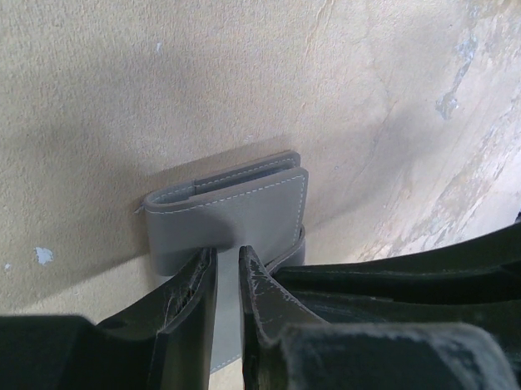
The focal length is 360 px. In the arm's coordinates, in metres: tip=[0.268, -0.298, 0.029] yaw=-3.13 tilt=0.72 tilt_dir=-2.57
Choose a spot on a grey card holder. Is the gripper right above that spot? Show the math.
Grey card holder: pixel (234, 209)
Spot straight below the gripper: (221, 248)
Error right in the image ≈ 0.005 m
Error up in the image ≈ 0.018 m
Image right, in the arm's axes = (cos(yaw), sin(yaw)) = (cos(-3.13), sin(-3.13)) = (-1.000, -0.012)
Image up, in the arm's axes = (-sin(yaw), cos(yaw)) = (0.012, -1.000)
Move = error right × image right + error up × image up = 0.005 × (-1.000, -0.012) + 0.018 × (0.012, -1.000) = (-0.005, -0.018) m
New position = tip + move = (0.268, -0.298) + (-0.005, -0.018) = (0.263, -0.316) m
Length of the move = √((-0.005)² + (-0.018)²) = 0.019 m
Lined up (within 0.02 m)? 0.019 < 0.02, so yes
